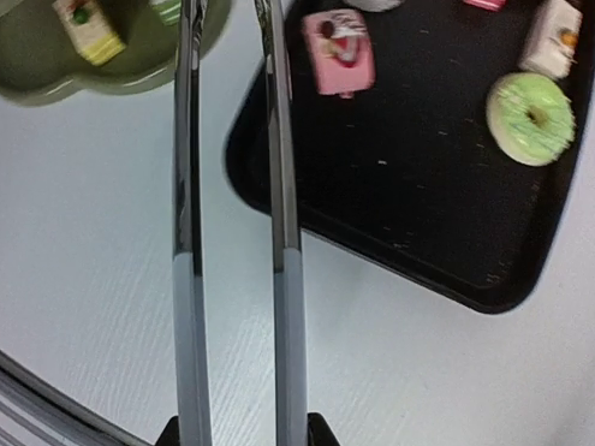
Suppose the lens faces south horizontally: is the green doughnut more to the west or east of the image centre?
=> West.
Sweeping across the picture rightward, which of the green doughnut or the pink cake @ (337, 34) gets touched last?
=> The green doughnut.
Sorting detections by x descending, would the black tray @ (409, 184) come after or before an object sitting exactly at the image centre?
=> Before.
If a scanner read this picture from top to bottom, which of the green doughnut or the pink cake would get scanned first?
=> The pink cake.
